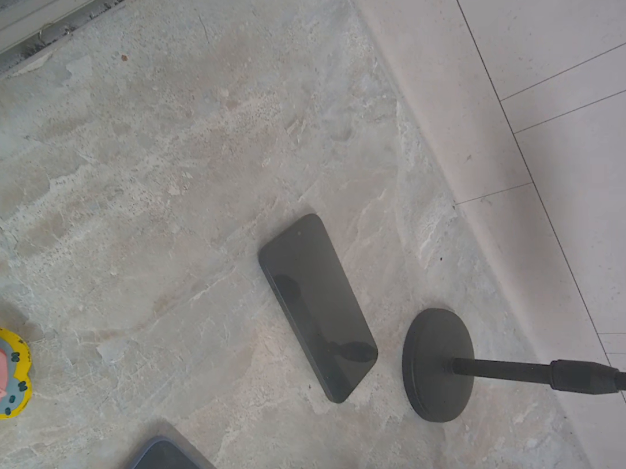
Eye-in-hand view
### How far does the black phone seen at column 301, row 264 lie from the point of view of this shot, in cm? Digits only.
31.4

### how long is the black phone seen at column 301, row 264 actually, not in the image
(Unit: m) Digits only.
0.141

